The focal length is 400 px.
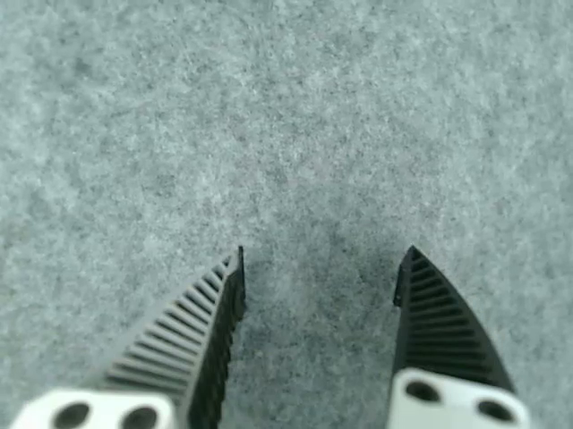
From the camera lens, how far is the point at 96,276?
12.6cm

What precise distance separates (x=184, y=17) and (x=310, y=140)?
0.193ft

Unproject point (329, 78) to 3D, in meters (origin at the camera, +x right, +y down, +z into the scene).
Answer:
(0.016, -0.051, 0.151)

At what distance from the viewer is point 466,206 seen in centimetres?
17.0

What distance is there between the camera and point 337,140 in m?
0.152

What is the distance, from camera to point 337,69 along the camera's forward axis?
152mm

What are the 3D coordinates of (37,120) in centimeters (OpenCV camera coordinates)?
(-7.4, -2.9, 12.1)

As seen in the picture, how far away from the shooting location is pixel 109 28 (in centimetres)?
12.7

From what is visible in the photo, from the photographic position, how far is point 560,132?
0.187 m

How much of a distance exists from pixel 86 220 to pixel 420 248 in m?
0.123

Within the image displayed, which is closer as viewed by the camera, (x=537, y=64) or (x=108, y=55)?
(x=108, y=55)

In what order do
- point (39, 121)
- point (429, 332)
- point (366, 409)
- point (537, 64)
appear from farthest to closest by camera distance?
point (537, 64) > point (366, 409) > point (39, 121) > point (429, 332)

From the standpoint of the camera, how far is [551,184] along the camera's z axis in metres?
0.186

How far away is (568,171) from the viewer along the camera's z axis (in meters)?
0.189

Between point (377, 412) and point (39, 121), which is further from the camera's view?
point (377, 412)

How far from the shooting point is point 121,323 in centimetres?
12.9

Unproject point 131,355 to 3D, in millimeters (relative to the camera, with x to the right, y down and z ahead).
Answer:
(-33, 30, 86)

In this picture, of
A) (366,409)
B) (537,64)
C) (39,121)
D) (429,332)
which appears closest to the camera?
(429,332)

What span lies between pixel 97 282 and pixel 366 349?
0.327 feet

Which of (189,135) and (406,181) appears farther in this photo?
(406,181)

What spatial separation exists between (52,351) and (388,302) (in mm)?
117

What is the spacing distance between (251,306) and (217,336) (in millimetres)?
45

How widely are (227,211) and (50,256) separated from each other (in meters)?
0.055
